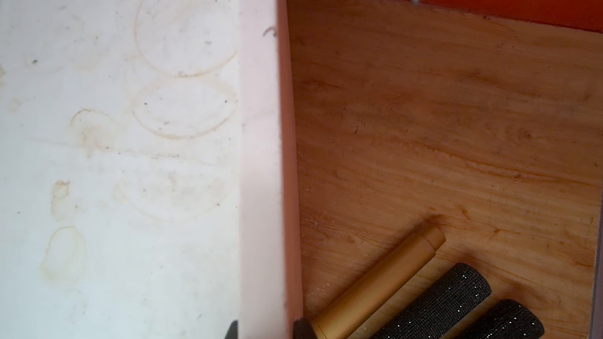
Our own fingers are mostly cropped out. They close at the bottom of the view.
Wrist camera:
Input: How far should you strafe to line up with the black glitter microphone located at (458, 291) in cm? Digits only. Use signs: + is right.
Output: +20.2
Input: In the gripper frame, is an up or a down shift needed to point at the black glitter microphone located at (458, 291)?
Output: down
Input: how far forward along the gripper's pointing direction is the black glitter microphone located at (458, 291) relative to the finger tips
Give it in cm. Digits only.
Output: 15.0
